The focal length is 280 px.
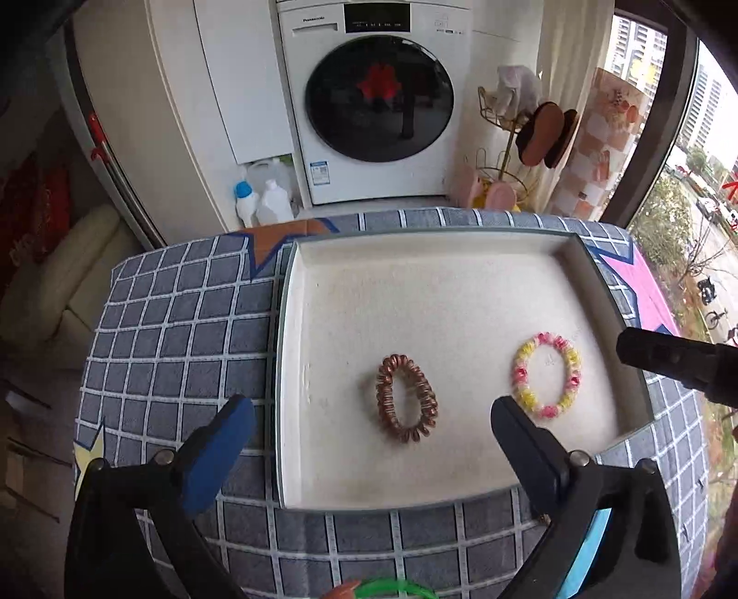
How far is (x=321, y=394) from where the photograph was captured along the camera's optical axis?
0.660 feet

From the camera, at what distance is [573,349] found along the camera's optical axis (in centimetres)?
19.9

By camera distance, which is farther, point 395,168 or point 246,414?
point 395,168

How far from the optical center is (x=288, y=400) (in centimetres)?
18.0

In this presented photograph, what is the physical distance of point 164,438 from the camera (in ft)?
0.592

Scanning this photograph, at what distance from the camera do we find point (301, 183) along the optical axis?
105.0cm

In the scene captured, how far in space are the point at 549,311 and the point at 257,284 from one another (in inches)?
10.95

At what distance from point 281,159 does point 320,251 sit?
3.126 ft

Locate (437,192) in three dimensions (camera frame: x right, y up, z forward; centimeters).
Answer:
(28.2, 53.2, 113.2)

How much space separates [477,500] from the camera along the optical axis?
6.16 inches

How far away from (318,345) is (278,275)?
8.7 centimetres

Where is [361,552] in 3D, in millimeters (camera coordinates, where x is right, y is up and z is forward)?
(-7, -159, 141)

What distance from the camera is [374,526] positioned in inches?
5.95

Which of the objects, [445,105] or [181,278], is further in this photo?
[445,105]

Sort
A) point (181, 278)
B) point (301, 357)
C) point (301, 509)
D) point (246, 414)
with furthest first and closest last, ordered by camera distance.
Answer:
point (181, 278)
point (301, 357)
point (301, 509)
point (246, 414)

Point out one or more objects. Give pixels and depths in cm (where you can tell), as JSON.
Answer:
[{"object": "copper spiral hair tie", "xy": [406, 399]}, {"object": "pink-and-yellow spiral bracelet", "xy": [546, 376]}, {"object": "washing machine", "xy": [378, 101], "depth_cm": 73.8}, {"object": "cream tray", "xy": [415, 277], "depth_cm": 25.2}, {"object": "gold rack", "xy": [507, 151], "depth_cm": 86.9}]

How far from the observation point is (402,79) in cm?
67.2

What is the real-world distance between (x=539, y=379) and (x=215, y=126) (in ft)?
3.554
